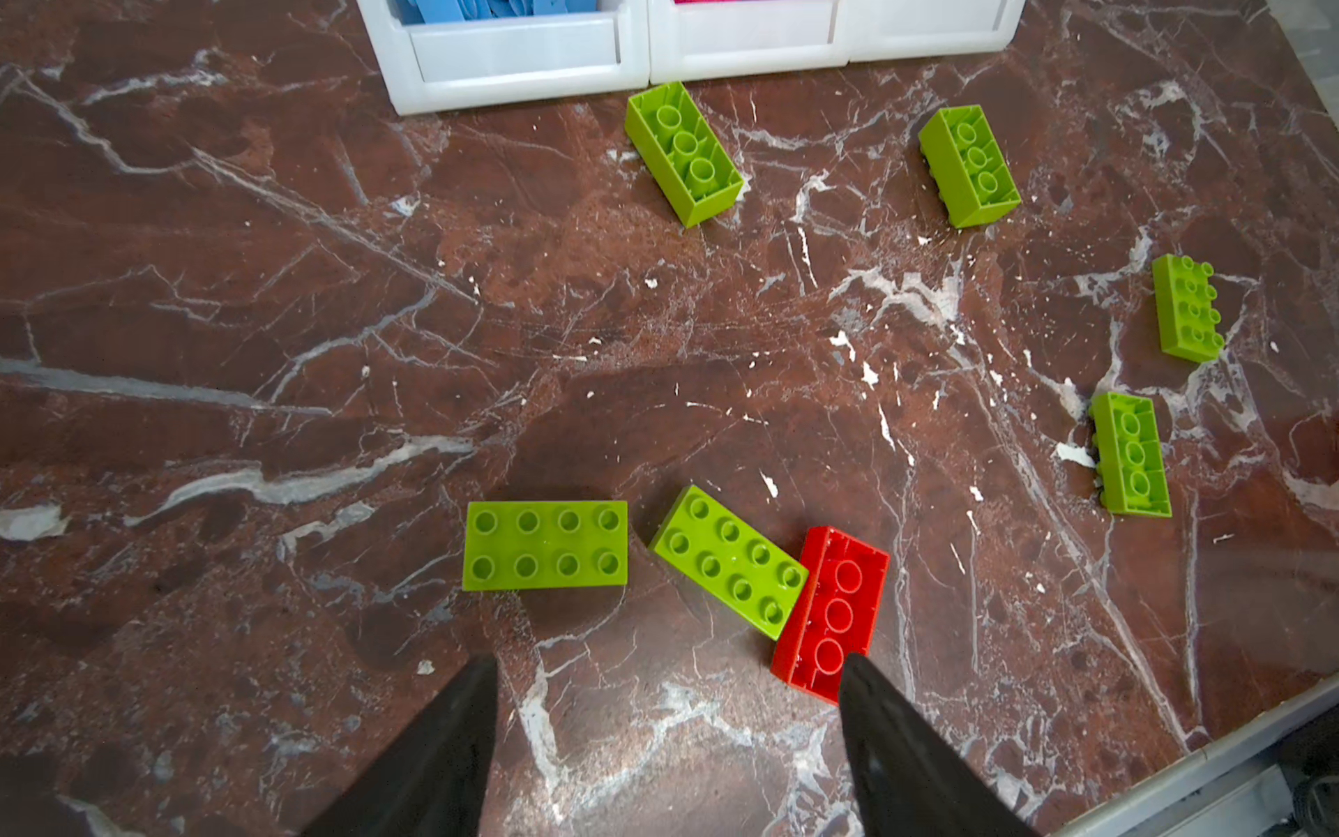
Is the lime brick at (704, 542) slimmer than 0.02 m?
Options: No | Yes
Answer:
No
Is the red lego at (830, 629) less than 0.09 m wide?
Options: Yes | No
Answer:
Yes
